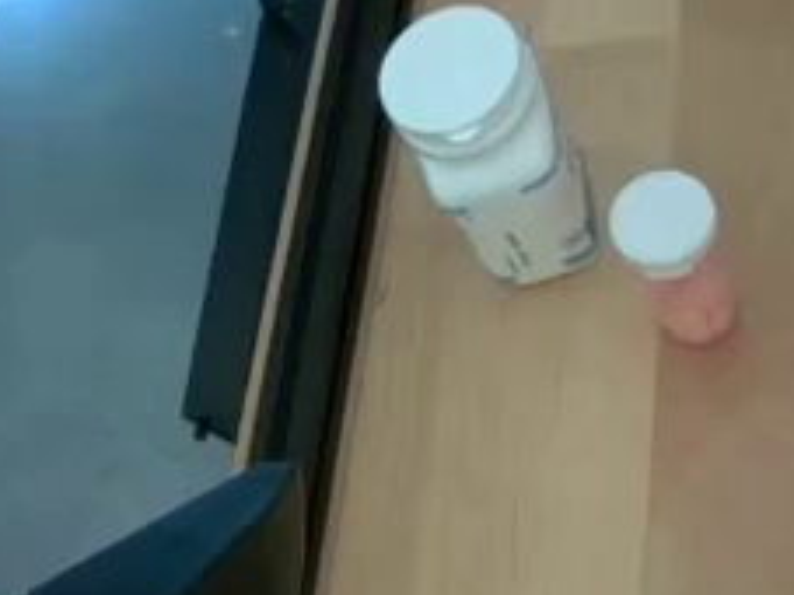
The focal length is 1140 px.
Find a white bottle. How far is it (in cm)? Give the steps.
Pixel: (491, 141)
Endpoints: (424, 181), (555, 115)
Apparent size = √((555 - 424)² + (181 - 115)²) = 147 px
Physical size ≈ 3.9 cm
Depth = focal length · physical size / apparent size = 1140 · 3.9 / 147 = 30.2 cm
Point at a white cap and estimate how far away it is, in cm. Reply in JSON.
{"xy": [669, 243], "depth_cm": 27.9}
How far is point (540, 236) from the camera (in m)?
0.328
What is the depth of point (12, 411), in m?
1.533
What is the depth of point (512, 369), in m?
0.348
